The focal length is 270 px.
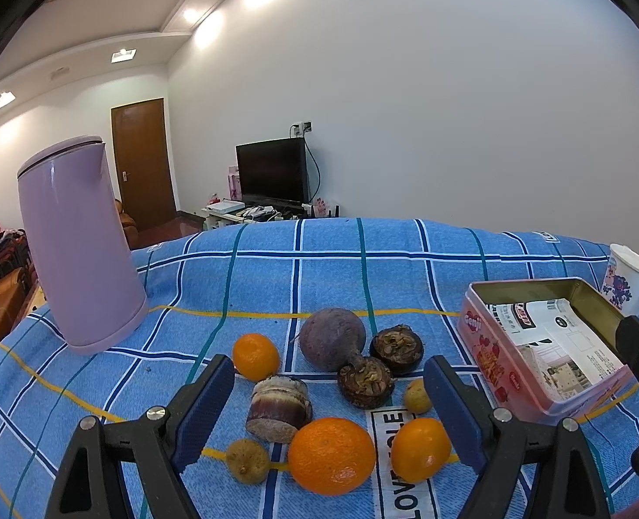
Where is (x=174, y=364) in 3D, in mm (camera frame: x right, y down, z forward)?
(-130, 90, 200)

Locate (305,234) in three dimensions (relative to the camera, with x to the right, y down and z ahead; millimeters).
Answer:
(-17, -31, 334)

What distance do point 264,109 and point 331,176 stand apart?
2.890 ft

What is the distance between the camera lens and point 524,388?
0.122 meters

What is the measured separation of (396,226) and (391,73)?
51.02 inches

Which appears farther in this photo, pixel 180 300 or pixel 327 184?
pixel 327 184

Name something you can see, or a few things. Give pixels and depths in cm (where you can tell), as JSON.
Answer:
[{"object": "lilac kettle", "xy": [77, 245]}, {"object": "blue checked cloth", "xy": [324, 268], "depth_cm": 30.9}, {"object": "round purple fruit", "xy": [332, 345], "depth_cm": 18.1}, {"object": "open pink tin", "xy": [491, 359], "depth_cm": 16.9}, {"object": "smaller orange", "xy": [420, 450], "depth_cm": 10.7}]

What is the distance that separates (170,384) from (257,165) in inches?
78.29

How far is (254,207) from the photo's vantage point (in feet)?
6.516

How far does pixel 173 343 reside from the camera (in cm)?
22.7

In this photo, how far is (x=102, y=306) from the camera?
21.8 centimetres

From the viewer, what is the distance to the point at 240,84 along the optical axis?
1.995m

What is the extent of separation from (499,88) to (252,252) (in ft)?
4.182

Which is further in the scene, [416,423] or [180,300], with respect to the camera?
[180,300]

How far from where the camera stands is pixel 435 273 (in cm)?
29.6

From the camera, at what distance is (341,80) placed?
1367 millimetres

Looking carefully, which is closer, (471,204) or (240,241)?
(240,241)

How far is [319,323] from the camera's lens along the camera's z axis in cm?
19.0
